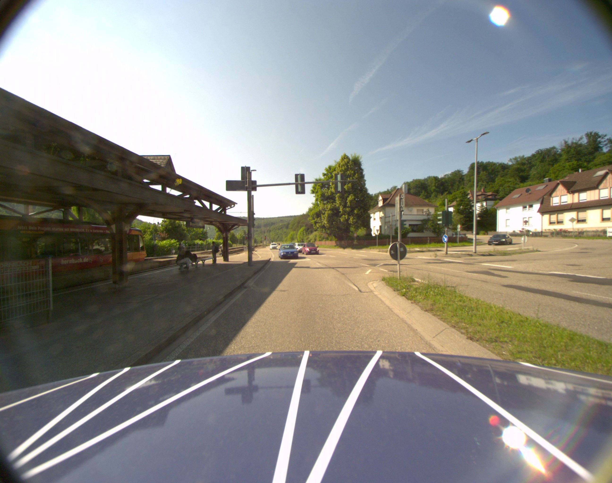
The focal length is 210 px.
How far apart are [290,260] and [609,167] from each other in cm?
5341

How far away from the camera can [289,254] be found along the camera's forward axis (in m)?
19.8

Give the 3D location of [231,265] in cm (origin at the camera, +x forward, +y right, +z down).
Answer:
(1600, -565, 160)

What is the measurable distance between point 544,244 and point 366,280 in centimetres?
2848

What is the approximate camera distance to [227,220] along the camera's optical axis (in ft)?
46.1

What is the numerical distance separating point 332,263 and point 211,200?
9573 mm

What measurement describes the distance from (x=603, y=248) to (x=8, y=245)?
39.8m

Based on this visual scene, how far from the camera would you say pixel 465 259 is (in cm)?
1455

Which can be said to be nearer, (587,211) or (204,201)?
(204,201)

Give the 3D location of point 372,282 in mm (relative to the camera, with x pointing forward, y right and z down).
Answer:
(7932, 2415, 1421)

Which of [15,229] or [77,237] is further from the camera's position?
[77,237]

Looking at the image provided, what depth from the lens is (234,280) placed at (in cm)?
912

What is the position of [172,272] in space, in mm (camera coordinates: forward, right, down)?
(12554, -7890, 1702)

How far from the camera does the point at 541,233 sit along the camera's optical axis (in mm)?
39784

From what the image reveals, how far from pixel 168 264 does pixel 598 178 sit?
58765 millimetres

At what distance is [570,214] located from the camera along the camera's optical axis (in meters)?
35.5

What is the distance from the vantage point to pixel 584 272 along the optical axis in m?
8.33

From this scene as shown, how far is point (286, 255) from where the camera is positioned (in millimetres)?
19751

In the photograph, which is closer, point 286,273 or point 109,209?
point 109,209

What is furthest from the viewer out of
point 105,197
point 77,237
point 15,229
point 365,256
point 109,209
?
point 365,256

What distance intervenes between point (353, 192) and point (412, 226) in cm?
1275

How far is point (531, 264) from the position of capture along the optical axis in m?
10.8

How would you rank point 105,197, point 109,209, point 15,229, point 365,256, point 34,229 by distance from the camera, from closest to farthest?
1. point 105,197
2. point 109,209
3. point 15,229
4. point 34,229
5. point 365,256
